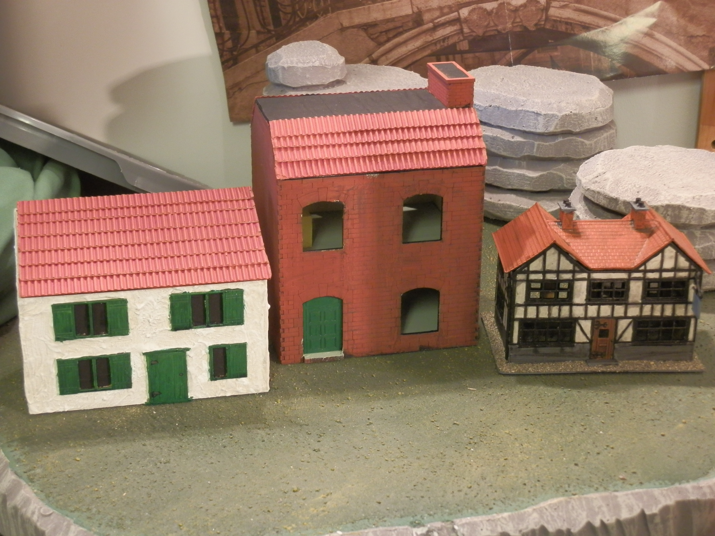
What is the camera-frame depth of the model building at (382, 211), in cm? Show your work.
Opposite edges: (430, 63), (430, 349)
Actual size across the line of sight ~ 18.4 cm
Size in the image = 349 - 63 = 286 px
Focal length ~ 1260 px
Distance from the camera = focal length * actual size / size in the image = 1260 * 18.4 / 286 = 81.1 cm
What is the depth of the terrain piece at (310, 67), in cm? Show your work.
Opposite edges: (265, 67), (344, 59)
Actual size across the line of sight ~ 6.4 cm
Size in the image = sqrt((344 - 265)**2 + (67 - 59)**2) = 79 px
Distance from the camera = focal length * actual size / size in the image = 1260 * 6.4 / 79 = 102.1 cm
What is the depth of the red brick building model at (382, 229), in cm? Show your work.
Opposite edges: (429, 63), (429, 348)
Actual size across the line of sight ~ 18.3 cm
Size in the image = 348 - 63 = 285 px
Distance from the camera = focal length * actual size / size in the image = 1260 * 18.3 / 285 = 80.9 cm
